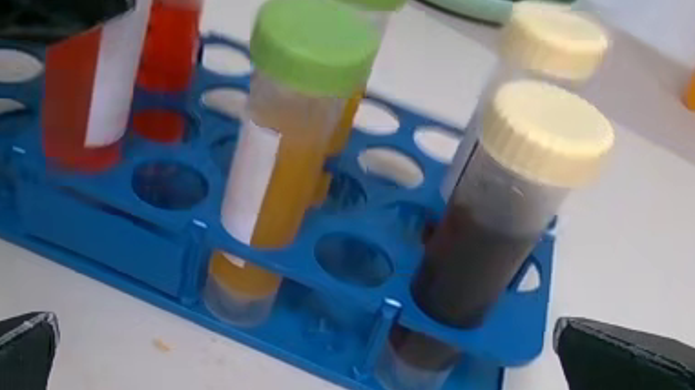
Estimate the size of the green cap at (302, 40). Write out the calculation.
Real size ≈ 3.4 cm
Opposite edges: (255, 25), (371, 64)
Size in the image = √((371 − 255)² + (64 − 25)²) = 122 px
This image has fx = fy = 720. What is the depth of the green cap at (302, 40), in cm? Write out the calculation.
Depth = focal length × real size / size in the image = 720 × 3.4 / 122 = 20.1 cm
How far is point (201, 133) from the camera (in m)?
0.28
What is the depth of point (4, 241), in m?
0.29
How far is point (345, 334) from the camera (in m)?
0.28
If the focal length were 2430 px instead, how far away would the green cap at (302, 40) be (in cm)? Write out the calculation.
Depth = focal length × real size / size in the image = 2430 × 3.4 / 122 = 67.7 cm
